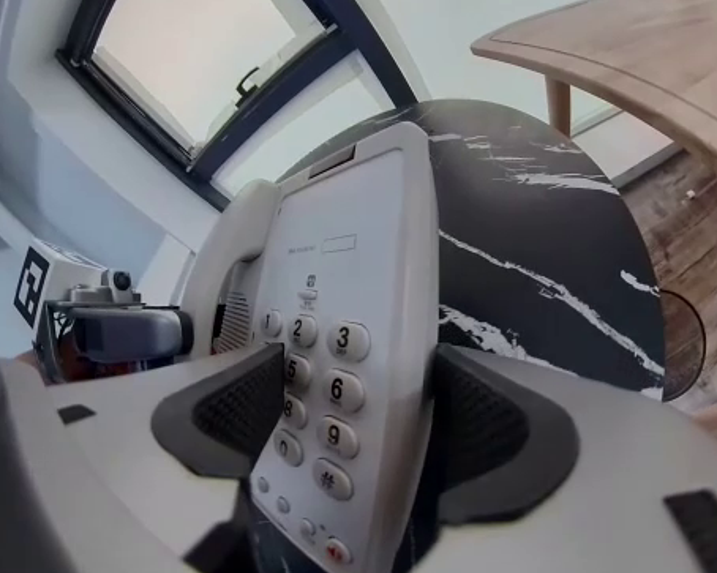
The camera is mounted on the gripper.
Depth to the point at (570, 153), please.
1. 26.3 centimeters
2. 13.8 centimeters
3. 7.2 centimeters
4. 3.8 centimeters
2

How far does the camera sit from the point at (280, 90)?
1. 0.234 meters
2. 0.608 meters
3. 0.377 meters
2

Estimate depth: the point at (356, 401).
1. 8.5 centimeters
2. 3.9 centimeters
1

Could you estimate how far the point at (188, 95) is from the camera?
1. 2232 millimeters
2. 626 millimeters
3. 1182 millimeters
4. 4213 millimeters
2

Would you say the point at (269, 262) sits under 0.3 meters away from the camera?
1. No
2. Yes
2

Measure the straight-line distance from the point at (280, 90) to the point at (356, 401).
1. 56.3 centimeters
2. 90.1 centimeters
2

